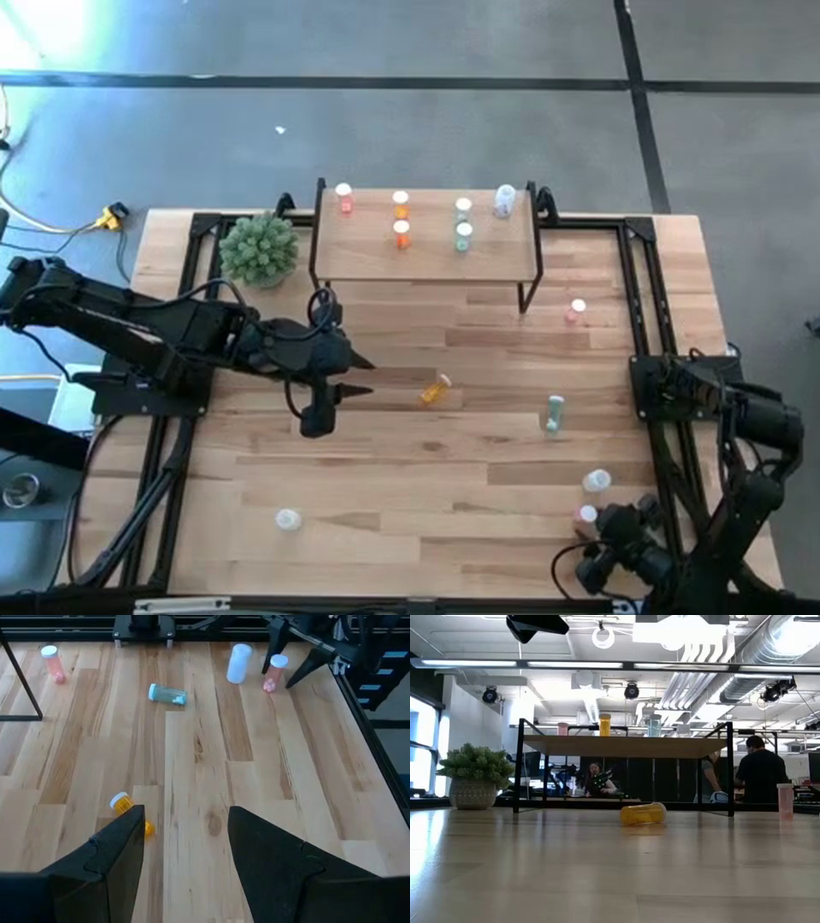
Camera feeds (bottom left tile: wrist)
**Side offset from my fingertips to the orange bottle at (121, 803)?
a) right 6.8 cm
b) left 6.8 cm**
b

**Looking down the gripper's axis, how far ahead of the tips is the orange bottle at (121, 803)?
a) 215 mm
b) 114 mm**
a

